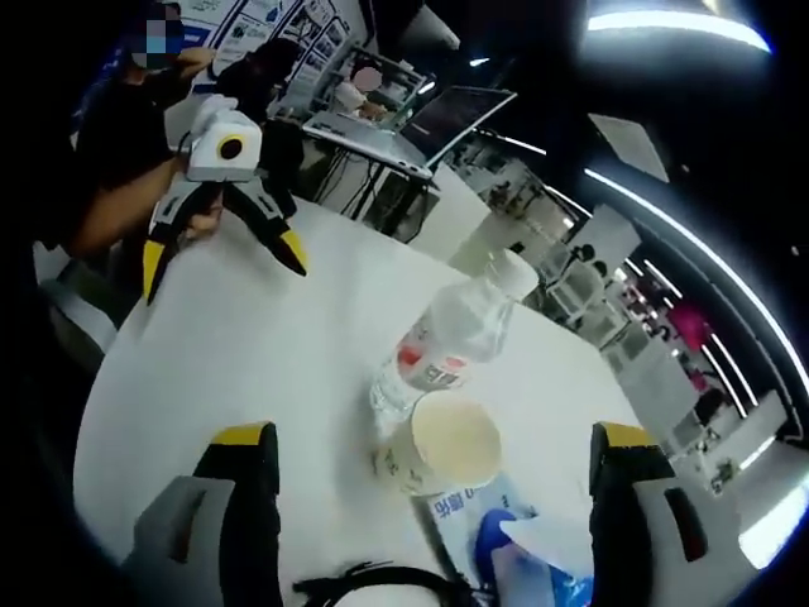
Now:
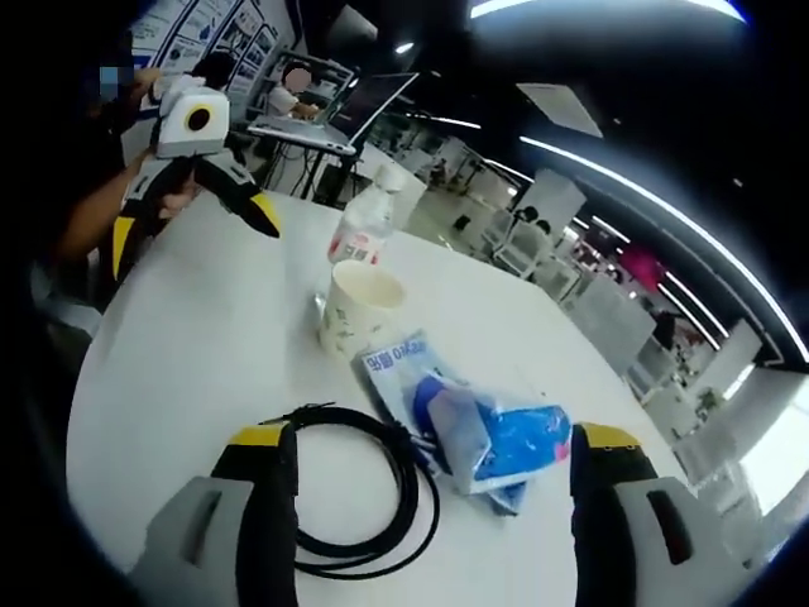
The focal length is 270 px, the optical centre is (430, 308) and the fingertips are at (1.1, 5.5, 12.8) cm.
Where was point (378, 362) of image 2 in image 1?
[447, 505]
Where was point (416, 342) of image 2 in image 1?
[492, 479]
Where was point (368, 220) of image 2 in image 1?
[468, 339]
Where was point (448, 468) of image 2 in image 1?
out of view
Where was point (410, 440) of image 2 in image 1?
[470, 595]
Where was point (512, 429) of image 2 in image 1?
[576, 592]
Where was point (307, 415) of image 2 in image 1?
[360, 577]
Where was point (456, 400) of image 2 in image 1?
[528, 559]
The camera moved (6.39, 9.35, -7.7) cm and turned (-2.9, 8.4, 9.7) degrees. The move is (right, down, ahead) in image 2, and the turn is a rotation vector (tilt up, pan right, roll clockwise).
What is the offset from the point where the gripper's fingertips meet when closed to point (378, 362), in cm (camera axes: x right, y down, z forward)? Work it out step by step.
Match in image 1: (447, 505)
Lens distortion: too large to triangulate
Estimated depth ~ 25.9 cm
Right of the camera ~ -5.1 cm
Down from the camera ~ 5.3 cm
From the fingertips = (right, down, depth) - fingertips = (-5.1, 5.3, 25.9) - (1.1, 5.5, 12.8) = (-6.2, -0.2, 13.1) cm
Would closing now pinch that exact spot? no
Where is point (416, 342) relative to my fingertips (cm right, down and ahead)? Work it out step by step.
Match in image 1: (492, 479)
Lens distortion: too large to triangulate
Estimated depth ~ 30.6 cm
Right of the camera = (x - centre x) * depth / focal length = (416 - 430) * 30.6 / 270 = -1.6 cm
Down from the camera = (y - centre y) * depth / focal length = (342 - 308) * 30.6 / 270 = 3.9 cm
From the fingertips = (right, down, depth) - fingertips = (-1.6, 3.9, 30.6) - (1.1, 5.5, 12.8) = (-2.7, -1.6, 17.8) cm
Would closing now pinch that exact spot? no
